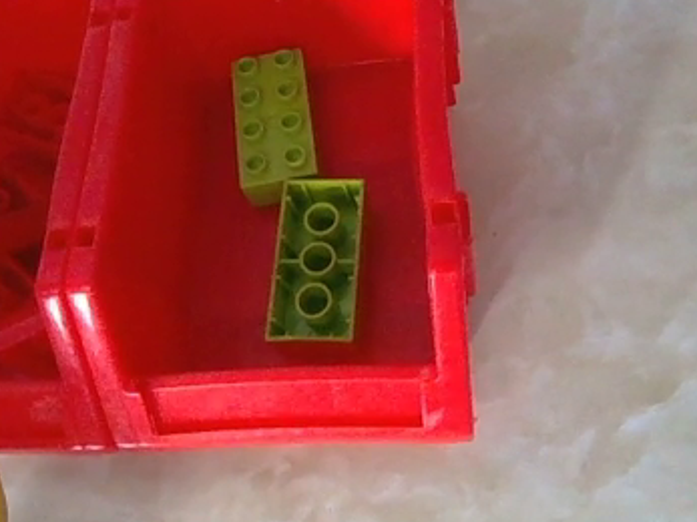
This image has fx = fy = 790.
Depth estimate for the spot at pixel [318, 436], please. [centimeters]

26.5

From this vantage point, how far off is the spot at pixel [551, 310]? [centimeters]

29.6

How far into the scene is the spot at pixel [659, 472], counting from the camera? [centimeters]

26.8

